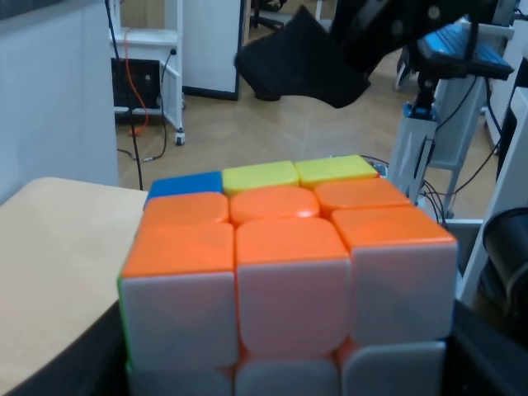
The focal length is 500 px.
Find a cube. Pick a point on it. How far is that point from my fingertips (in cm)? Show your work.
Where the fingertips would meet: at (281, 316), depth ≈ 12.0 cm
Cube: at (292, 260), depth ≈ 7.7 cm
Forward = object depth − fingertip depth = 7.7 − 12.0 = -4.3 cm
Right of the fingertips ≈ 0.0 cm
Down from the fingertips ≈ -1.9 cm
Straight-line distance = √(forward² + right² + down²) = √((-4.3)² + 0.0² + (-1.9)²) = 4.7 cm
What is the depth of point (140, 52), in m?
2.61
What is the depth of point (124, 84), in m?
2.66
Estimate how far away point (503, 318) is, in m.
0.40
